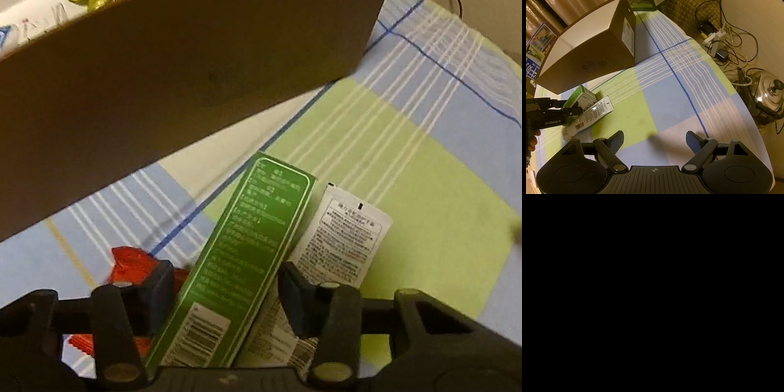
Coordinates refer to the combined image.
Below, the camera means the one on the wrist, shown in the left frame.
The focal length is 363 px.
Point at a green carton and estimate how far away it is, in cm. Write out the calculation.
Location: (237, 261)
Edges: (199, 256), (267, 290)
Apparent size = √((267 − 199)² + (290 − 256)²) = 76 px
True size ≈ 3.0 cm
Distance from the camera = focal length × true size / apparent size = 363 × 3.0 / 76 = 14.3 cm
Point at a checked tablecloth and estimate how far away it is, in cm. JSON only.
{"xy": [407, 164], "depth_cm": 21.6}
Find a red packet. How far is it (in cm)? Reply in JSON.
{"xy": [130, 261], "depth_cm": 17.9}
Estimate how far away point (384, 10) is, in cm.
27.9
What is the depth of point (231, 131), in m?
0.225
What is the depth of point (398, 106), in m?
0.235
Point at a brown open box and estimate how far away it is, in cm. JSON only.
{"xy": [140, 78], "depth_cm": 14.7}
